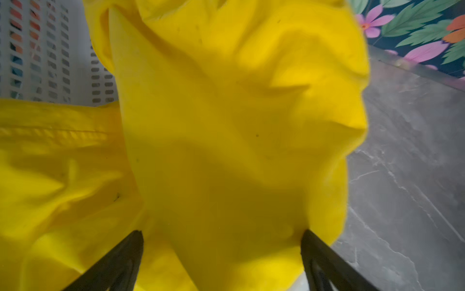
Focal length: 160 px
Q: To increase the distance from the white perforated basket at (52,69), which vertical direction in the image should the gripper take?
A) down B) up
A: A
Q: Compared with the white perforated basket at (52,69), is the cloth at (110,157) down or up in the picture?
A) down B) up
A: A
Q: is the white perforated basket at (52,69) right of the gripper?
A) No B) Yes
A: A
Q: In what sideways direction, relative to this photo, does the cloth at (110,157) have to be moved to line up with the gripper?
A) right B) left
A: A
